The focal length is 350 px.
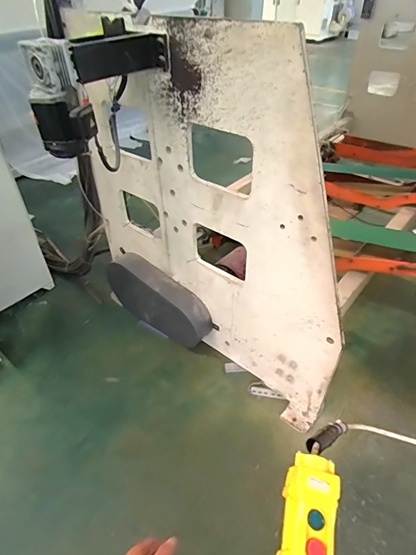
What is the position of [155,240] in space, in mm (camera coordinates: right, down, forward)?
(-287, -202, 1941)

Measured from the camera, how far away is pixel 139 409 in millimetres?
1934

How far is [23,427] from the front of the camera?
1891 mm

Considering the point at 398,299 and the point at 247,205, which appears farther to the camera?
the point at 398,299

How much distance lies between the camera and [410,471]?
1.505 m

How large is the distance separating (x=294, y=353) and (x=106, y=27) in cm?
146.9

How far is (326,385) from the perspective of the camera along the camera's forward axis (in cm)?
161.0

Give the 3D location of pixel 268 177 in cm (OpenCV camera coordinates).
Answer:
(20.5, -34.1, 120.5)

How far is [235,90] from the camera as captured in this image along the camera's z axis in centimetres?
114.8

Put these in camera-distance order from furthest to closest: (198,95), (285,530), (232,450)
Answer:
(232,450) → (198,95) → (285,530)

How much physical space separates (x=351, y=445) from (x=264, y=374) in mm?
513

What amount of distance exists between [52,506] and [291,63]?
2.031 meters

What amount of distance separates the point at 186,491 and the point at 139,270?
1.236 m

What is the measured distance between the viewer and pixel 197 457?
182.4cm

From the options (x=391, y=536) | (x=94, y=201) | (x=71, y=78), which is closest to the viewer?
(x=71, y=78)

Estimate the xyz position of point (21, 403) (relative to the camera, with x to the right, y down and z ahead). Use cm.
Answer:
(-105.4, 70.9, 200.5)

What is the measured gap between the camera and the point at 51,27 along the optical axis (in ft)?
5.197

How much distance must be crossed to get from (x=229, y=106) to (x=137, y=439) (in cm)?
162.5

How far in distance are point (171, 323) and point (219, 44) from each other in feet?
4.614

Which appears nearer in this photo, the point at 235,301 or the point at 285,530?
the point at 285,530

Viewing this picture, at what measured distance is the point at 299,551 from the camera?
418 mm

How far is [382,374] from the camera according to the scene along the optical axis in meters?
1.970

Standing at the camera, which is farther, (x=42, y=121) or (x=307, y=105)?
(x=42, y=121)
